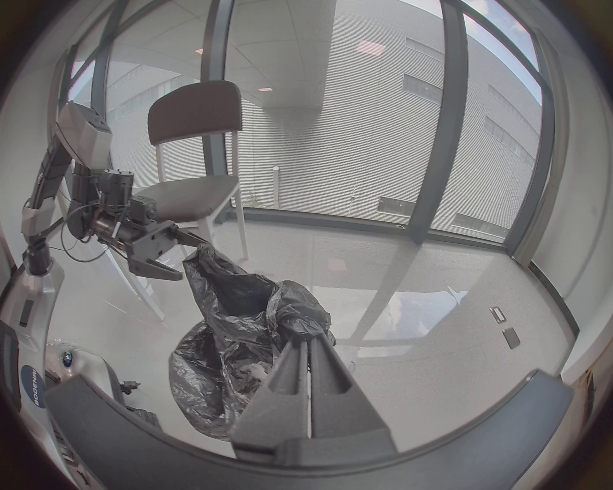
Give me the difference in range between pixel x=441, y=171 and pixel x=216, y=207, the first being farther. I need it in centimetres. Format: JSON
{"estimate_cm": 48.0}

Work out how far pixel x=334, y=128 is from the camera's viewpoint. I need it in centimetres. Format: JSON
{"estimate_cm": 88.4}

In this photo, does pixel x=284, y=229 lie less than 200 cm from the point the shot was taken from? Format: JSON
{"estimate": true}

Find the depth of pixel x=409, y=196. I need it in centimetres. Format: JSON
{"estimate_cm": 107.2}

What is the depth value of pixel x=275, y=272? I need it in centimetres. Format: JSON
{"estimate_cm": 78.0}

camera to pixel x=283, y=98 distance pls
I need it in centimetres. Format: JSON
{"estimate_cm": 79.2}

